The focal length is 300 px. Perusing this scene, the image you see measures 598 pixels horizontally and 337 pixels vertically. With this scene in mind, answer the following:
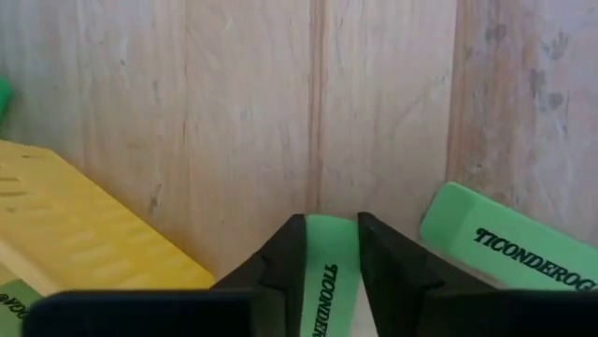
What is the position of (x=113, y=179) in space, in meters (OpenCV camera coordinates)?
(-0.071, 0.003, 0.113)

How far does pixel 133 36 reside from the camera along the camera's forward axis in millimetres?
102

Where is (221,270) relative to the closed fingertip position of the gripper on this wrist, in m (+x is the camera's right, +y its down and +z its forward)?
(-0.040, 0.018, 0.003)

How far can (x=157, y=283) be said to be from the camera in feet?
0.309

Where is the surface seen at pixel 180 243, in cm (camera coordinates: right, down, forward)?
(-4.5, 2.7, 11.3)

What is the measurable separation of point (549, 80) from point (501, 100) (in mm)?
14

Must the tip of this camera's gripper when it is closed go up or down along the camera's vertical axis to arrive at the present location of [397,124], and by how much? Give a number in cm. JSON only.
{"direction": "up", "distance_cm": 3.4}

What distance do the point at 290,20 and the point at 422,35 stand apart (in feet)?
0.133

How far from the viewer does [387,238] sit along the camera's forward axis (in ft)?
0.273

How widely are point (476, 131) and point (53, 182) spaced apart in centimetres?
14.0

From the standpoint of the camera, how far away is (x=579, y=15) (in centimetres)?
8.4

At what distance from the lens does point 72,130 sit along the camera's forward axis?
11.1cm

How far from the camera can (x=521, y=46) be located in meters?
0.087

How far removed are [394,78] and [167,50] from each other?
0.075 metres

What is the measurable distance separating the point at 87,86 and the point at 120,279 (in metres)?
0.069

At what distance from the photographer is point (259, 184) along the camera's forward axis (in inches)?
4.16

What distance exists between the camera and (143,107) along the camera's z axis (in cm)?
10.6

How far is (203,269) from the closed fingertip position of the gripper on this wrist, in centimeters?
5.0

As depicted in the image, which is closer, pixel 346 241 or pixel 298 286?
pixel 298 286

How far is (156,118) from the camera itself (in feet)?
0.348

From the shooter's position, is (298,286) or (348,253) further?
(348,253)

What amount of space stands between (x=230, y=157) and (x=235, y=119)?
13 mm

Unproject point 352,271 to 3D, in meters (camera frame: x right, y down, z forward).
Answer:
(0.018, 0.034, 0.103)

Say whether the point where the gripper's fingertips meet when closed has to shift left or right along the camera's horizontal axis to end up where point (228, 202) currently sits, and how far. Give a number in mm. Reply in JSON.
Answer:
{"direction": "left", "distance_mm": 36}
